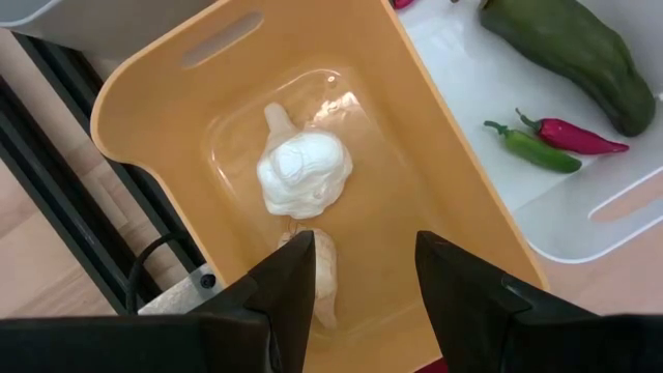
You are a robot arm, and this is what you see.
**Question:** Please tell me the depth of the green cucumber at (575, 41) as seen from the camera. Report lengths in meters. Leave out the unit.
**Answer:** 0.182

**Question:** what is distance between the green cucumber at (575, 41) and the spot at (402, 337)
Report lengths in meters. Leave out the unit.
**Answer:** 0.195

**Question:** What's the depth of the spot at (164, 311) in this frame (meters)? Leave out the unit.
**Answer:** 0.213

**Question:** The spot at (402, 337) is how far from the camera (meters)? Leave out the unit.
**Answer:** 0.204

**Question:** Work out how far the spot at (128, 295) is from the camera's viewpoint. Report lengths in meters. Leave out the unit.
**Answer:** 0.208

**Question:** Using depth, how far is the spot at (128, 295) from the spot at (205, 297) (meters)? Leave out the unit.
**Answer:** 0.047

